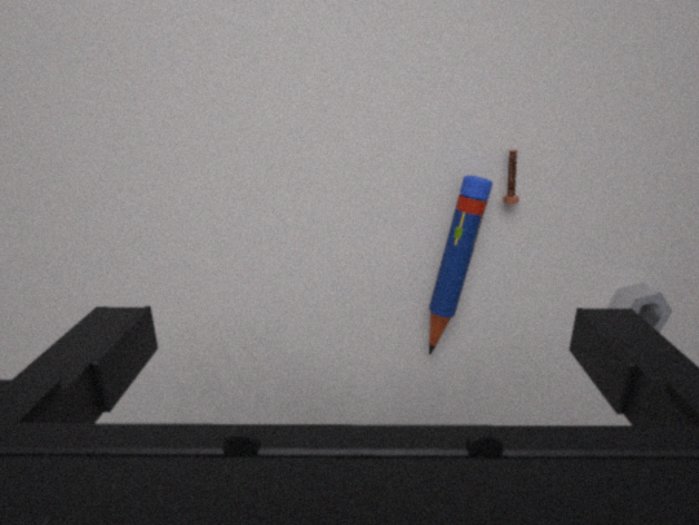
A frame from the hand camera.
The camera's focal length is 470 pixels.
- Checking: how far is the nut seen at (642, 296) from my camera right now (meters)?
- around 0.236 meters
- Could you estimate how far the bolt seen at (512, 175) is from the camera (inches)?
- around 8.3 inches
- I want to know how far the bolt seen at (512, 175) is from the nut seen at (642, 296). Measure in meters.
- around 0.098 meters
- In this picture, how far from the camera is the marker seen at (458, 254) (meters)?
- around 0.214 meters
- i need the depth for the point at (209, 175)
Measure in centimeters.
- around 19.9 centimeters
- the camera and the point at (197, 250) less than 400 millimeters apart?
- yes
